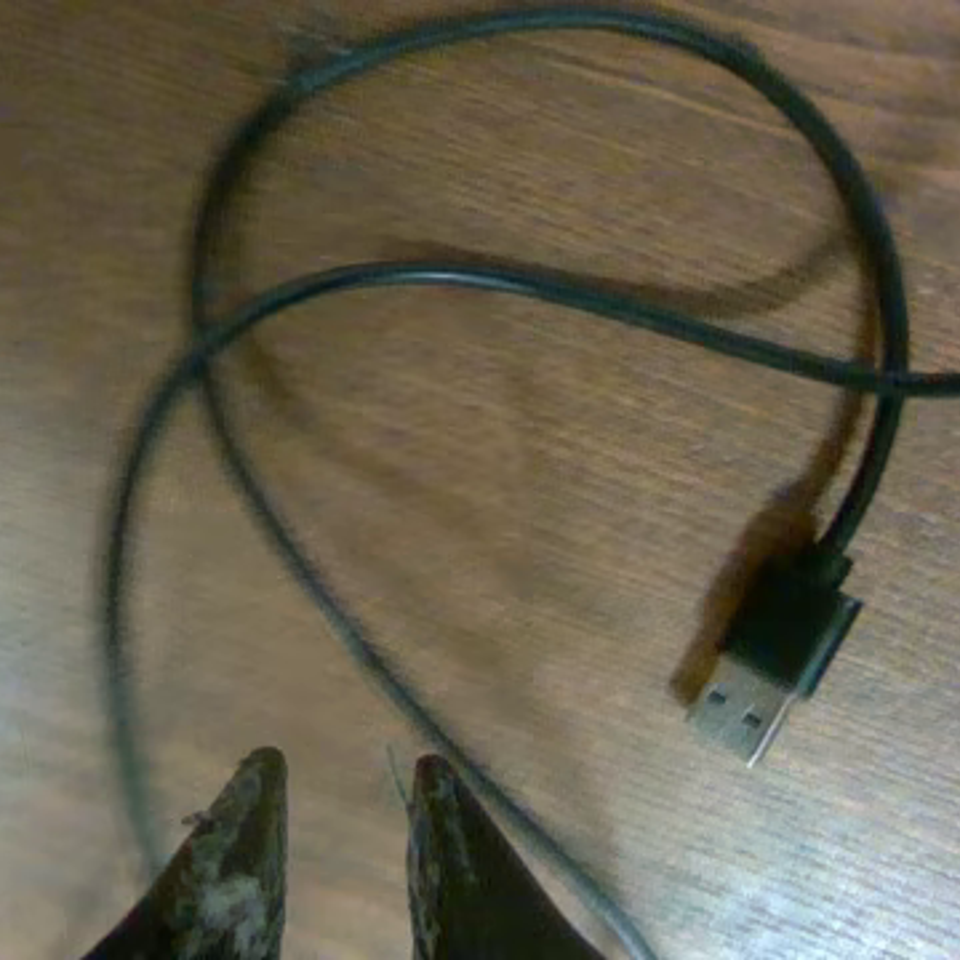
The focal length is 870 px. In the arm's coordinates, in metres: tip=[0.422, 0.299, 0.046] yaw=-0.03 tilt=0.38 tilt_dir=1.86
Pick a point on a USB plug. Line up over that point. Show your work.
USB plug: pixel (793, 622)
Going straight down, the gripper lands at: (393, 664)
Offset right in the image ≈ 0.062 m
Offset up in the image ≈ 0.011 m
Image right, in the arm's axes = (cos(yaw), sin(yaw)) = (cos(-0.03), sin(-0.03)) = (1.000, -0.030)
Image up, in the arm's axes = (-sin(yaw), cos(yaw)) = (0.030, 1.000)
Move = offset right × image right + offset up × image up = 0.062 × (1.000, -0.030) + 0.011 × (0.030, 1.000) = (0.062, 0.009) m
Target = tip + move = (0.422, 0.299) + (0.062, 0.009) = (0.484, 0.308) m
Distance to move = √(0.062² + 0.009²) = 0.063 m
Lined up before moving (within 0.02 m)? 0.063 ≥ 0.02, so no
